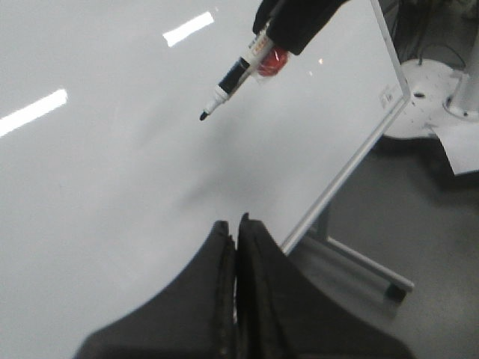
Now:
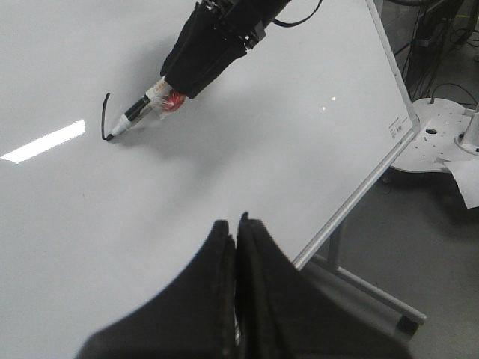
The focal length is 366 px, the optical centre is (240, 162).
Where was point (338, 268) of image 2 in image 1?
[328, 238]
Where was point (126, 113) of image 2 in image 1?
moved
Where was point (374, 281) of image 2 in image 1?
[363, 249]
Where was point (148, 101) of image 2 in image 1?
moved
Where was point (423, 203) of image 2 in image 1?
[411, 170]
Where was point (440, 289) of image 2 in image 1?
[428, 255]
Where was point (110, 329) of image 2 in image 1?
on the gripper
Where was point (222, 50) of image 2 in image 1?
moved
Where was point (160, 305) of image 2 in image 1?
on the gripper
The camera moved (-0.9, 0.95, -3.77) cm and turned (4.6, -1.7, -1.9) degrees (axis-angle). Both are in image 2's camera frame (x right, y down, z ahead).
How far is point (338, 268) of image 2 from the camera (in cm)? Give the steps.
In image 1: (328, 238)
Lens distortion: small
Without the rotation = (328, 238) rotated by (-4.6, 1.7, 1.9) degrees = (338, 273)
Shift in y = 273 - 268 = 5 px, too small to triangulate
Estimated depth ≈ 137.9 cm
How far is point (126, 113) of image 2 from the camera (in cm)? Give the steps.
In image 1: it moved, so can't triangulate
Estimated depth ≈ 34.0 cm
